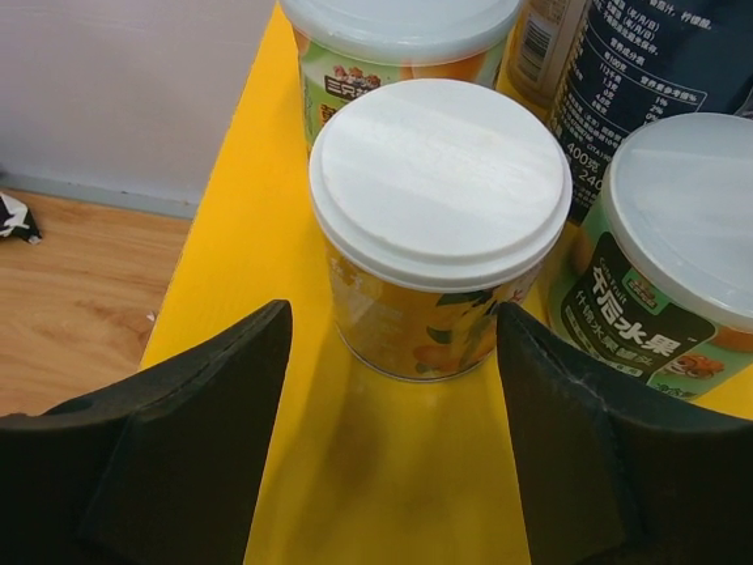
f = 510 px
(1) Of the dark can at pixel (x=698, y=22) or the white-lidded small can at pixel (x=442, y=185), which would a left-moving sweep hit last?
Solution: the white-lidded small can
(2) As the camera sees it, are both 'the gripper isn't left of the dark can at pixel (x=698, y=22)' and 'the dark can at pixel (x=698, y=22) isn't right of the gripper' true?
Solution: no
